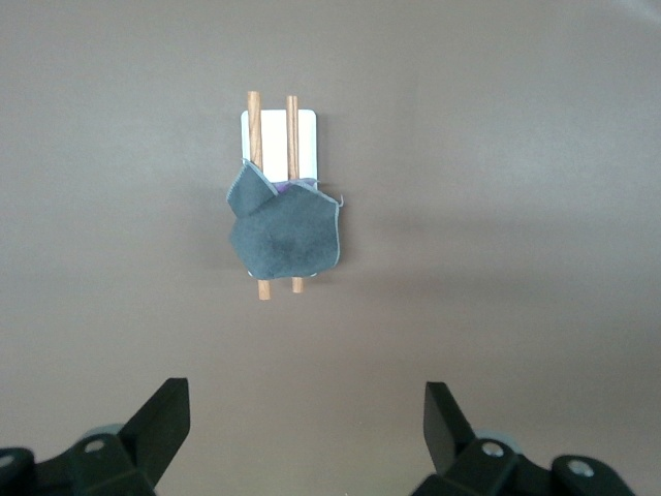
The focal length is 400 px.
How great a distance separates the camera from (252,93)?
0.442 metres

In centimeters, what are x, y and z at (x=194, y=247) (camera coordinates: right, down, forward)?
(-21.0, -0.7, 60.2)

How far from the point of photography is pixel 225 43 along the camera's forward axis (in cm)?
55.4

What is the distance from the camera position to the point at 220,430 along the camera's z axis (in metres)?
0.655

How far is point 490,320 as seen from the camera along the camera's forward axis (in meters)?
0.632

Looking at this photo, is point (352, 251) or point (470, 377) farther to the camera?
point (470, 377)

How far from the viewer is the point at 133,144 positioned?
1.884 ft

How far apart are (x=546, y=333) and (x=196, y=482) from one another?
629 millimetres

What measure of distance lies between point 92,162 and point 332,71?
37.0cm

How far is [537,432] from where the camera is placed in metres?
0.668

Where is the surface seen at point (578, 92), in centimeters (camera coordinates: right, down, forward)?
(35.6, -23.2, 57.6)

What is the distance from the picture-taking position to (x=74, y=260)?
60.1 cm

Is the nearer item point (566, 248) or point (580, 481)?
point (580, 481)

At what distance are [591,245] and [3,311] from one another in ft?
2.993

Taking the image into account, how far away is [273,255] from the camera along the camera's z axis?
0.473m

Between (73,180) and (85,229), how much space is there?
74mm

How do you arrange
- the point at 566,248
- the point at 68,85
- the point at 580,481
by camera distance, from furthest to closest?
the point at 566,248 > the point at 68,85 > the point at 580,481

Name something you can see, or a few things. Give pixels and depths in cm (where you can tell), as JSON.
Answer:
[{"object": "rack", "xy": [305, 138]}, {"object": "towel", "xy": [284, 233], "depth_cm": 47.9}]
